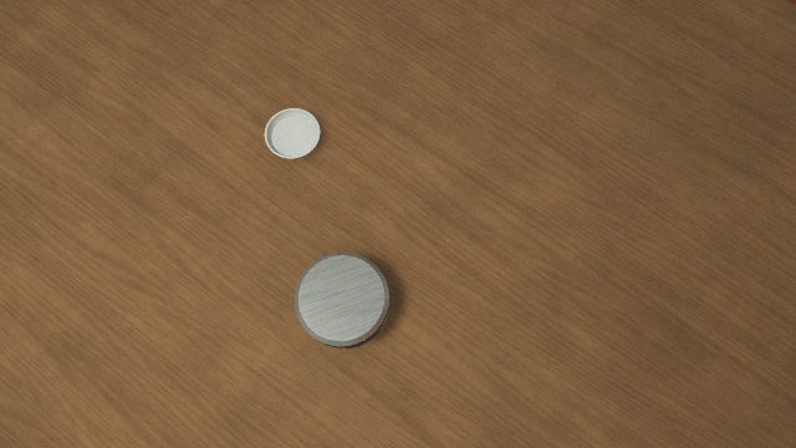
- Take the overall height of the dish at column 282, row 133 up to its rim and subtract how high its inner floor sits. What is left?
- around 7 mm
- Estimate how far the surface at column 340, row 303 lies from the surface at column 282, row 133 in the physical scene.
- around 196 mm
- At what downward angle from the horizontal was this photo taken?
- around 73 deg
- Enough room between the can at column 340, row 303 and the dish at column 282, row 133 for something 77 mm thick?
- yes
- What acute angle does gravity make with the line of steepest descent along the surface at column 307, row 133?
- around 89 deg
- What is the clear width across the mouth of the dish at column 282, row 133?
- around 52 mm
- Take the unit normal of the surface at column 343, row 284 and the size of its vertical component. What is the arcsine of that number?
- around 90 deg
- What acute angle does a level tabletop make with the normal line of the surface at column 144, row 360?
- around 90 deg
